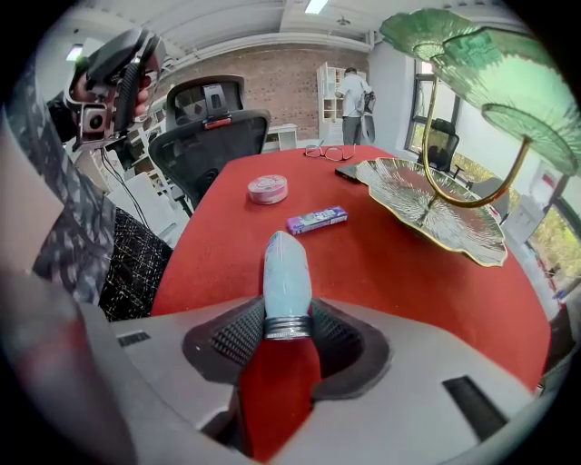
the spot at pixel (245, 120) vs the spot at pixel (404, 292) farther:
The spot at pixel (245, 120).
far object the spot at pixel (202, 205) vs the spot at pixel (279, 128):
The spot at pixel (279, 128).
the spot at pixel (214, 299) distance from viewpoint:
117mm.
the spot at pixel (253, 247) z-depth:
161mm.
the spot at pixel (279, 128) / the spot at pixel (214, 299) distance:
2897mm.
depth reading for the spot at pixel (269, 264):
109mm.
